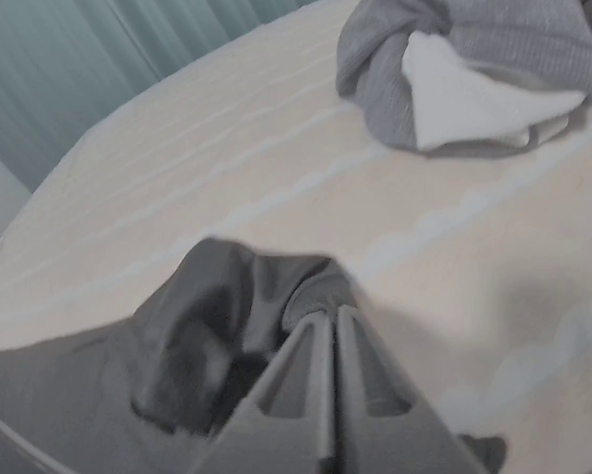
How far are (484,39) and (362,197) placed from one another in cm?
11.0

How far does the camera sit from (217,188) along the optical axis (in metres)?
0.235

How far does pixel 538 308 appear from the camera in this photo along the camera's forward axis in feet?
0.284

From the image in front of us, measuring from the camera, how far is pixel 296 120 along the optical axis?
0.245 m

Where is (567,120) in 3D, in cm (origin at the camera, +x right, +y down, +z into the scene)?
(15.6, -5.7, 10.2)

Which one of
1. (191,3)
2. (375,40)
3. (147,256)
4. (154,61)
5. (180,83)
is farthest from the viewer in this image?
(154,61)

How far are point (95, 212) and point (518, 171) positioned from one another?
46.5 centimetres

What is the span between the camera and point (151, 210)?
0.268 meters

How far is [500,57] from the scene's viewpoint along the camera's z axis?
9.1 centimetres

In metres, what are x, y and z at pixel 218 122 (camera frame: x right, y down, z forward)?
(-0.103, -0.142, 0.329)

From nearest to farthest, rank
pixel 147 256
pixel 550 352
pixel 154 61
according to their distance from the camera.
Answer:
pixel 550 352 < pixel 147 256 < pixel 154 61

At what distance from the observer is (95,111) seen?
1.304 metres

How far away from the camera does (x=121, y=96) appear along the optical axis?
4.103 feet

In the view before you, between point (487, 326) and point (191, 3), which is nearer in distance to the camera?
point (487, 326)

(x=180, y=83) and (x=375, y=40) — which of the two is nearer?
(x=375, y=40)

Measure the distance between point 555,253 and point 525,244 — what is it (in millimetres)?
15

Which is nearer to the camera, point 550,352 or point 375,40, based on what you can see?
point 550,352

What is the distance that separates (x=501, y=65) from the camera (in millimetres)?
93

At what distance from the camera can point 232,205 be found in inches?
8.32

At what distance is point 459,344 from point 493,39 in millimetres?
140

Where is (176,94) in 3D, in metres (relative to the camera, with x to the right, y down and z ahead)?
(-0.302, -0.331, 0.589)

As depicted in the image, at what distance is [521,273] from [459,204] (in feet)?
0.155

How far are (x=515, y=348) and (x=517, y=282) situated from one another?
0.092 feet
